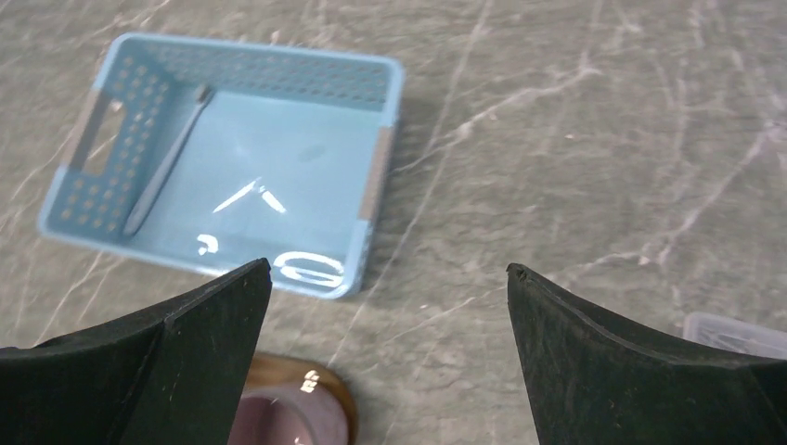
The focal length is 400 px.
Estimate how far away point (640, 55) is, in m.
0.407
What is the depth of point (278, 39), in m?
0.470
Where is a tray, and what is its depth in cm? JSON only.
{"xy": [271, 190], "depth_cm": 41.9}
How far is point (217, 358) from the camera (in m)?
0.109
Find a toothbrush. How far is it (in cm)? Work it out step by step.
Position in the image: (140, 210)
Endpoints: (127, 235), (208, 86)
Size in the image = sqrt((208 - 127)^2 + (235 - 86)^2) = 170 px
Actual size: about 18.5 cm
Depth = focal length * actual size / size in the image = 400 * 18.5 / 170 = 43.5 cm
